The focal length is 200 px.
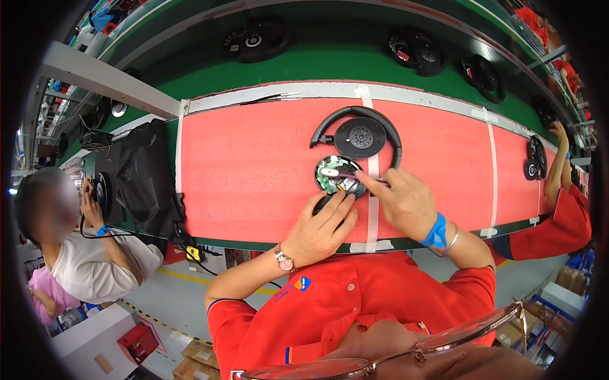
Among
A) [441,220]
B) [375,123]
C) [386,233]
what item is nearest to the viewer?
[441,220]

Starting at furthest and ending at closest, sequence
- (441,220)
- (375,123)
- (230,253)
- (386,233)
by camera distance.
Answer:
(230,253) > (386,233) > (375,123) > (441,220)

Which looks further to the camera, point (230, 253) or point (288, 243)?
point (230, 253)

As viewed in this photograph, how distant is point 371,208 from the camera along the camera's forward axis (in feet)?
1.10

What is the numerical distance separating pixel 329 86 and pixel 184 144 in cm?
33.2

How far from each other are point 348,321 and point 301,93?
1.257 ft

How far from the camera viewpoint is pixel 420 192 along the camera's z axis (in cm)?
23.8

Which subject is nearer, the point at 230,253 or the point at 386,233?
the point at 386,233

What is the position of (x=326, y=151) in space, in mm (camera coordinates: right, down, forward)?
(34, -76, 335)

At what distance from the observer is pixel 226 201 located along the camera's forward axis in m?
0.35

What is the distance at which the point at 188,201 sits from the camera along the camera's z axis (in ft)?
1.19

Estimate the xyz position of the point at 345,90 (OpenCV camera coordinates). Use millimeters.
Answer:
(73, -204, 336)

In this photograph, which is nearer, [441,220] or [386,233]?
[441,220]

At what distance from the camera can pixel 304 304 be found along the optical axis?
243mm

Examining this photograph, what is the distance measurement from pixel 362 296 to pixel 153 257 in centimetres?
81.4

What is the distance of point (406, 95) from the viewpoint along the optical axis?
32.9 centimetres

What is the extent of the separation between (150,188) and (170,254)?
663 mm

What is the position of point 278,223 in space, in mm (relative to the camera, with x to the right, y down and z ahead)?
(-54, 53, 350)

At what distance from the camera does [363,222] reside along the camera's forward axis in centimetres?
33.8

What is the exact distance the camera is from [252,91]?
35.0cm

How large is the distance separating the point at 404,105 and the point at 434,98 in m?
0.09

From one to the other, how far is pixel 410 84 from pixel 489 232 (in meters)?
0.41

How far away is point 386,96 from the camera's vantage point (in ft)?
1.08
